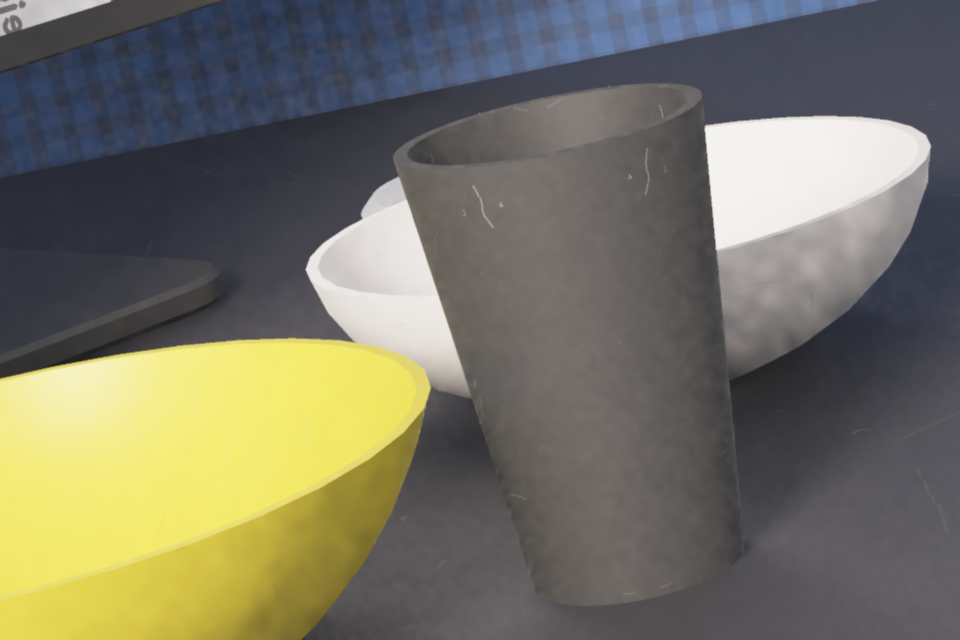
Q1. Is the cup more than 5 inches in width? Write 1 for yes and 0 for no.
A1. 0

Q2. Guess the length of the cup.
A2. 4.4 inches.

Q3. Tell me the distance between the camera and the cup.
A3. I'd estimate 28.1 inches.

